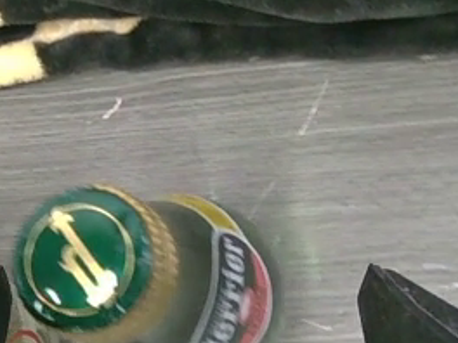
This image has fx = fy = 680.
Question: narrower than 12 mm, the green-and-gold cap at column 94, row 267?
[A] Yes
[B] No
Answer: B

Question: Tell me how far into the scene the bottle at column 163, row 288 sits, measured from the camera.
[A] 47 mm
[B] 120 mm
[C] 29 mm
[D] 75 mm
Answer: B

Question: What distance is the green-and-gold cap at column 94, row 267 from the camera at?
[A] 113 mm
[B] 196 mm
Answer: A

